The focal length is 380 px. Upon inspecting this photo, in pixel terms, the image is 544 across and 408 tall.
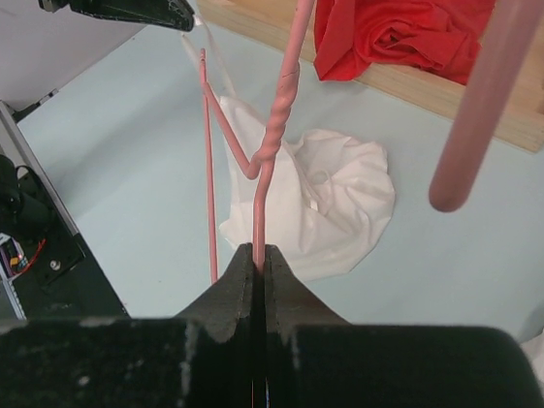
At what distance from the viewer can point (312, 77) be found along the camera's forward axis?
0.58 m

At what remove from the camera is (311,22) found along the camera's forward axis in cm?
61.1

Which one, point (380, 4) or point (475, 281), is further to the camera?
point (380, 4)

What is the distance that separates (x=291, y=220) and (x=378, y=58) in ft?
0.78

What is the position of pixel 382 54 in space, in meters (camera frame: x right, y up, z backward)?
(0.142, 0.192, -0.491)

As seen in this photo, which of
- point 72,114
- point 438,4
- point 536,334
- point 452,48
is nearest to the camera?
point 536,334

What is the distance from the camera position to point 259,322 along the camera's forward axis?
0.10 meters

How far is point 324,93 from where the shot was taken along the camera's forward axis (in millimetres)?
566

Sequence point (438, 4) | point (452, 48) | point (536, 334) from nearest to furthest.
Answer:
point (536, 334)
point (452, 48)
point (438, 4)

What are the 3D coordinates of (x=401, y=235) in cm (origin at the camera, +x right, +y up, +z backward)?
(15.5, -3.8, -45.6)

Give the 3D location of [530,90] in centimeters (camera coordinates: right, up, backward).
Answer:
(33.8, 14.8, -49.9)

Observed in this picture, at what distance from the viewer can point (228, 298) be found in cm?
9.1

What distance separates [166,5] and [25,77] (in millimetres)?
591

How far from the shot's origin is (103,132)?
0.62 m

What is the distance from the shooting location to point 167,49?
67.5 centimetres

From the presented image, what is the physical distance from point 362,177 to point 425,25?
209 mm

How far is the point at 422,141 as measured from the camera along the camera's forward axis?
50.3 centimetres

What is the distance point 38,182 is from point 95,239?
159 mm

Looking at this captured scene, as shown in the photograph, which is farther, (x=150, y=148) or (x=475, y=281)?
(x=150, y=148)

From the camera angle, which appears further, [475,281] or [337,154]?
[337,154]

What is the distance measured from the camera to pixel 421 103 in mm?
516

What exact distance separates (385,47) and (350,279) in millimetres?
292

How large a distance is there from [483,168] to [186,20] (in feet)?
1.27
